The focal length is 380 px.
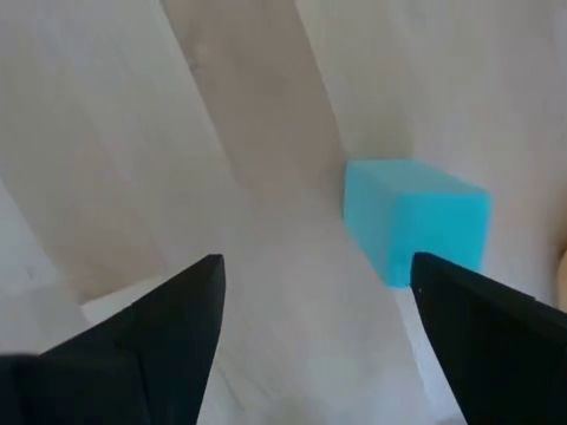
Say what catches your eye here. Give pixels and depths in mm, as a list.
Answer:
- mint cube [417, 222]: 108 mm

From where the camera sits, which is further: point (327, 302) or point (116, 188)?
point (327, 302)

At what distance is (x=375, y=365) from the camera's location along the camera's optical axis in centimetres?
17.0

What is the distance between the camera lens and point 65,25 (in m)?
0.121

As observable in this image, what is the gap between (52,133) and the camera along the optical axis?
12.9cm

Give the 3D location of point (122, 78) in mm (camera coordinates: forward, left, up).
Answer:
(126, 54, 45)

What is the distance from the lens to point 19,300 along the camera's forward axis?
0.146 meters

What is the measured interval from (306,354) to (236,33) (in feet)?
0.429

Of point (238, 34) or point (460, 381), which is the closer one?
point (460, 381)

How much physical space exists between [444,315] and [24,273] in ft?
0.484

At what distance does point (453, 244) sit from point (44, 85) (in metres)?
0.140

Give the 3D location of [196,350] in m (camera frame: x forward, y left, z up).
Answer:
(0.084, 0.019, -0.030)

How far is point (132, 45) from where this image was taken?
4.86 inches

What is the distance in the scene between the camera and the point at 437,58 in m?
0.134

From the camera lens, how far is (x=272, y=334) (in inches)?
6.38

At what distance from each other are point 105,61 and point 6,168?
5.2 centimetres

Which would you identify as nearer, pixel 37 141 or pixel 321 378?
pixel 37 141

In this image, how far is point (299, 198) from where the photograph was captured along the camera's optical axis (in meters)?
0.147
